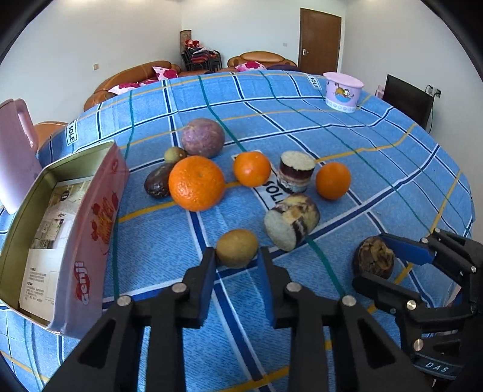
Q1. To centre the dark fruit at pixel x=158, y=182 in the frame, would a right or left pan of the camera help?
A1. left

Q2. Scanning the photo from its right edge to its left, does the centre come after or before the open pink tin box at pixel x=87, y=229?
A2. before

Q3. In a selfie-style mirrored version of this photo, is the pink printed bucket at pixel x=344, y=92 on the left side?
A3. yes

